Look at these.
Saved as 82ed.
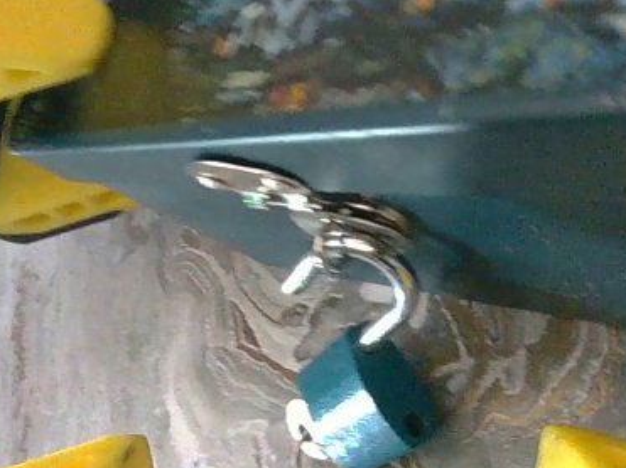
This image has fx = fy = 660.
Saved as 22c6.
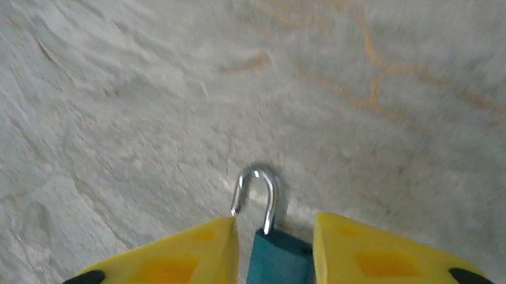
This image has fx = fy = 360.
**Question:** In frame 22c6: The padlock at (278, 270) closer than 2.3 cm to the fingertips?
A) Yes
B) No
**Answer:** B) No

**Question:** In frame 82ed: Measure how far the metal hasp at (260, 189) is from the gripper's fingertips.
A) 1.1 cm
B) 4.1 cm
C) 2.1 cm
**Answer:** B) 4.1 cm

